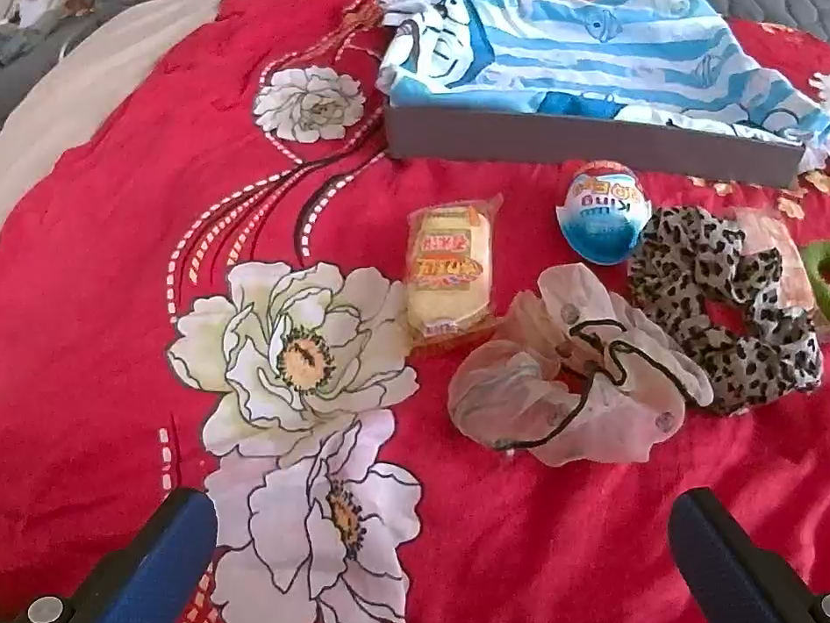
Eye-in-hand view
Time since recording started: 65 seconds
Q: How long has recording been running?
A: 65 seconds
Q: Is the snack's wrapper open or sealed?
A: The snack's wrapper looks sealed.
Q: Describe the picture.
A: A gripper is over a red floral bedspread holding a wrapped snack, an egg-shaped treat, two scrunchies and a shallow box lined with blue-and-white striped cloth.
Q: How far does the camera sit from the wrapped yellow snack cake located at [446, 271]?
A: roughly 25.1cm
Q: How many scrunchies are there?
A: Two scrunchies
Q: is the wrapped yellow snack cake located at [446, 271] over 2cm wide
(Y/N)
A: Y
